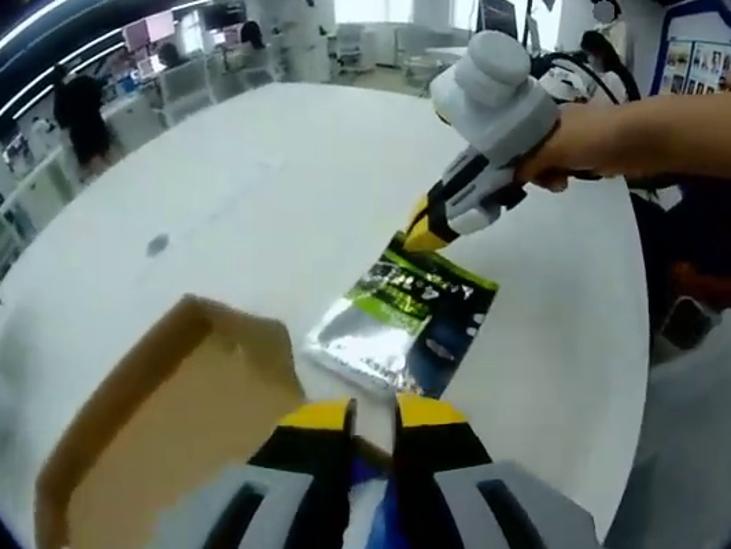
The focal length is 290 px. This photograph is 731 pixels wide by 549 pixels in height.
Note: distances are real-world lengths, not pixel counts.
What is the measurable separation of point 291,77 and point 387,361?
12.233ft

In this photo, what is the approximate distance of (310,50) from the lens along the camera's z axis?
8.896 feet

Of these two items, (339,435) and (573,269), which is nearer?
(339,435)

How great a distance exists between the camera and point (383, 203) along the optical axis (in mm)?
355

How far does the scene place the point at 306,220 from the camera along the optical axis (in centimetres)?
34.0

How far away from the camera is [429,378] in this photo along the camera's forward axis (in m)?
0.213

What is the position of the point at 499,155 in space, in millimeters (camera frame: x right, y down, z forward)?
(86, -76, 161)

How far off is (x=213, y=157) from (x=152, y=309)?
35.4 centimetres

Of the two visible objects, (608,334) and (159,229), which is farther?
(159,229)

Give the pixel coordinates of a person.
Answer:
(78, 113)

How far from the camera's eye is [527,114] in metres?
0.133

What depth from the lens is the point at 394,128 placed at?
1.683 ft

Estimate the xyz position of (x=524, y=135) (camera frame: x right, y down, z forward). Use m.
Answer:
(0.097, -0.085, 0.144)

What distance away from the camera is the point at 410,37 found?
3318 mm

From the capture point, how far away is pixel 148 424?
163mm

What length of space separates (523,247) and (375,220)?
178 mm

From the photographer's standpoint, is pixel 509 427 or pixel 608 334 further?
pixel 608 334

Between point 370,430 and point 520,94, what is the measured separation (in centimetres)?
24.5
